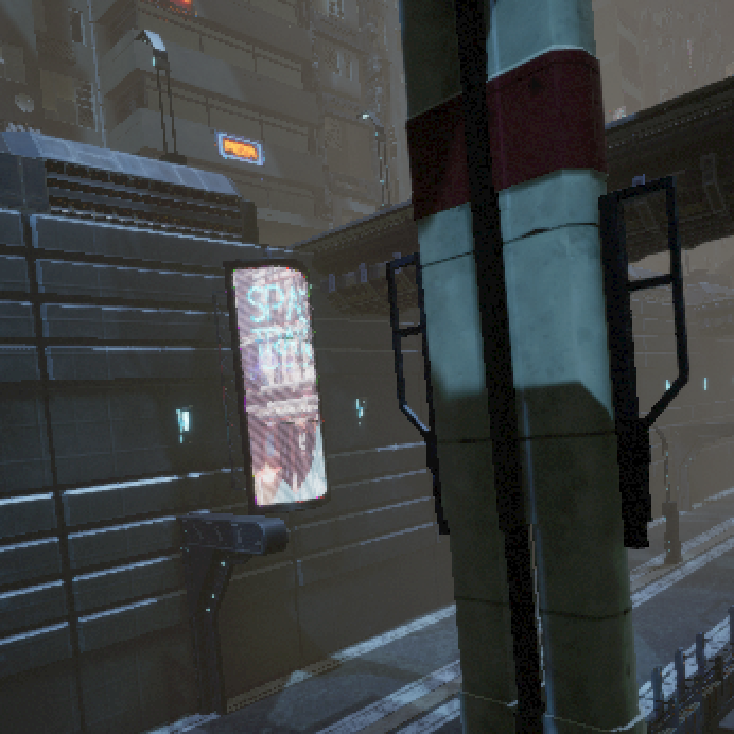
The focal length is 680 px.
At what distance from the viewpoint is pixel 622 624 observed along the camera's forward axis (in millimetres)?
6347

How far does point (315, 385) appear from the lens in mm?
19703

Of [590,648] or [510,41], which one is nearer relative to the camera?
[590,648]

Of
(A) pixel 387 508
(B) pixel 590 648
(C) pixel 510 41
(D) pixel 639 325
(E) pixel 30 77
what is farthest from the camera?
(D) pixel 639 325

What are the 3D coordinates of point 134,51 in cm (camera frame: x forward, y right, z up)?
(2869, -876, 1187)

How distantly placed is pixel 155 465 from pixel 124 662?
4.65 meters

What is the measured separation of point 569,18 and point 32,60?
26.3m

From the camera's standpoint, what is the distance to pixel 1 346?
14843 mm

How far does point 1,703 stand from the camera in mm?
13907

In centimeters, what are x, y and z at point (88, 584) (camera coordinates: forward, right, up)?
(1519, -614, -491)

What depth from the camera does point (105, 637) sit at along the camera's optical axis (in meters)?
15.2

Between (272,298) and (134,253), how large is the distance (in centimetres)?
394

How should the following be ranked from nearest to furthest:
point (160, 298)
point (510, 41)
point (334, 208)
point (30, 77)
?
point (510, 41) → point (160, 298) → point (30, 77) → point (334, 208)

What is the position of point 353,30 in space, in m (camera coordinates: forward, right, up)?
(38.87, -0.50, 17.63)

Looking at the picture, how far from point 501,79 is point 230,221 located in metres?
13.5

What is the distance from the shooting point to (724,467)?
4321 centimetres

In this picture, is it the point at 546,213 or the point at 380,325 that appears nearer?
the point at 546,213

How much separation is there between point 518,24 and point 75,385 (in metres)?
12.6

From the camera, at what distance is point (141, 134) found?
28577 millimetres

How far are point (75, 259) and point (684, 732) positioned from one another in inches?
637

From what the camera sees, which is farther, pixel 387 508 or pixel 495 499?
pixel 387 508

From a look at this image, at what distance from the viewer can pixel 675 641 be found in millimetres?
17387

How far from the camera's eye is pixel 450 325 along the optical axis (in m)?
7.57
